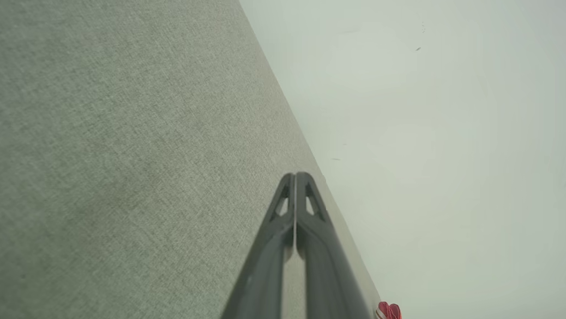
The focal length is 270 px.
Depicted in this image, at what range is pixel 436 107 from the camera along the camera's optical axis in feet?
1.82

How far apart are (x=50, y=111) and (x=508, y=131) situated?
0.74 metres

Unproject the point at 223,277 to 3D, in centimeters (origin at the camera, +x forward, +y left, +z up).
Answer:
(20.2, 4.6, -9.2)

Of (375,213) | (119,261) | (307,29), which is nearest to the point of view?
(119,261)

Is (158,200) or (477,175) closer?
(158,200)

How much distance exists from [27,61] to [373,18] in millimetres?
527

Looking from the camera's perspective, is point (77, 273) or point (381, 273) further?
point (381, 273)

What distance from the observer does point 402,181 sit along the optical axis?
2.121 feet

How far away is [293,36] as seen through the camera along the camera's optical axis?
0.54m

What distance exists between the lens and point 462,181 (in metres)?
0.62

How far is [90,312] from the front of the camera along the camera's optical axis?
12.4 cm

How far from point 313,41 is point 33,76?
48.9cm

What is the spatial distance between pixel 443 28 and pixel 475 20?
5.6cm

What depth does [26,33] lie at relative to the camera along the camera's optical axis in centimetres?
13.7

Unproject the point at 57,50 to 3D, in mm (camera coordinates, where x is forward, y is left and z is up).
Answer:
(149, 126, 61)

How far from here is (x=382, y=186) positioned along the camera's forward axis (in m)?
0.66

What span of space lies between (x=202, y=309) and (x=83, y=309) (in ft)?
0.25

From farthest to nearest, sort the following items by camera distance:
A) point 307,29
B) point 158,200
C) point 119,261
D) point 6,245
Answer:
point 307,29 > point 158,200 > point 119,261 > point 6,245

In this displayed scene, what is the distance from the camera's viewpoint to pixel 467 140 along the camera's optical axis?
0.57m

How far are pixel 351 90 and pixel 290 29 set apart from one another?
17.7 cm

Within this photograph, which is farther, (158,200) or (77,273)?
(158,200)

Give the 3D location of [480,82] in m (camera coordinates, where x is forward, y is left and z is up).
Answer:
(0.519, -0.401, 0.158)

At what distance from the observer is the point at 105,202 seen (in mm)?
146
